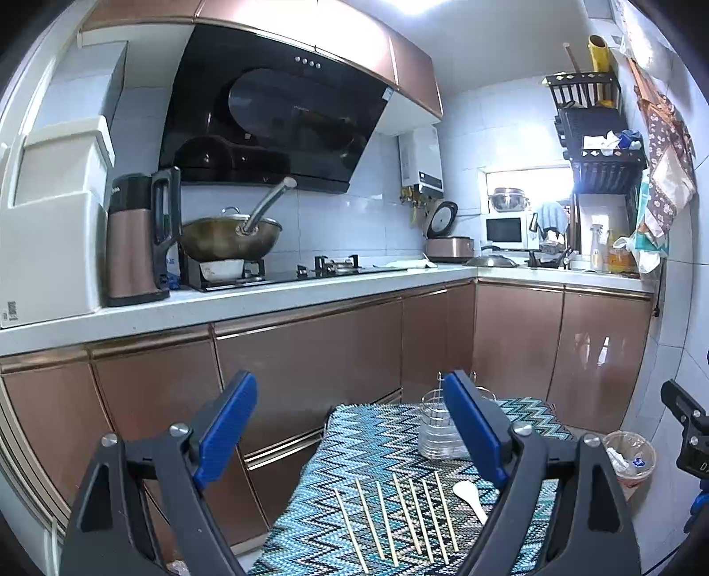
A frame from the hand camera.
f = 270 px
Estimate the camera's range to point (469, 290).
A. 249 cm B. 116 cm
B. 116 cm
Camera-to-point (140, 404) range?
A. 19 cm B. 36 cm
B. 36 cm
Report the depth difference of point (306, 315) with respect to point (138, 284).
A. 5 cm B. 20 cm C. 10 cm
B. 20 cm
